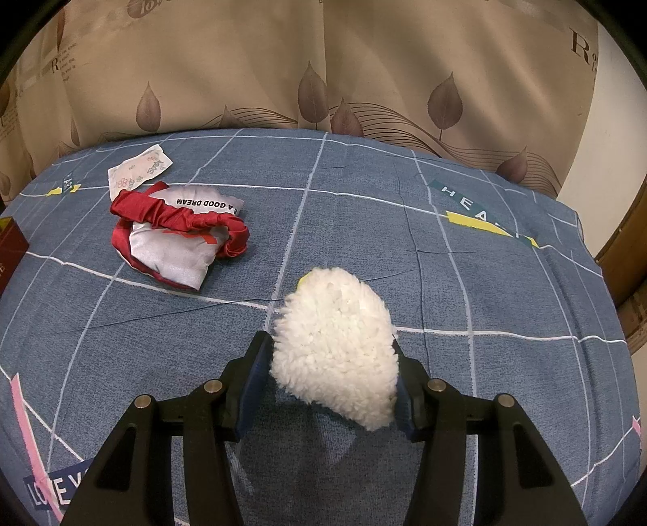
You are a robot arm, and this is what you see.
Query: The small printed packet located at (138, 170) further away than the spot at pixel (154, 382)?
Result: yes
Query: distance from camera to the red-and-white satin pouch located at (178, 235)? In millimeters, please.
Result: The depth is 133 millimeters.
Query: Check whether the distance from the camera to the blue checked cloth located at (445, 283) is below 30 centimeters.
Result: yes
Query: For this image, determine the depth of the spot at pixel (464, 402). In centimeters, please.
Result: I'd say 6.2 centimeters.
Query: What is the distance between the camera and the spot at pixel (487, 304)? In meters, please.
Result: Around 0.148 meters.
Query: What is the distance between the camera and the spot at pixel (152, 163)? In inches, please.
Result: Maybe 8.6 inches.
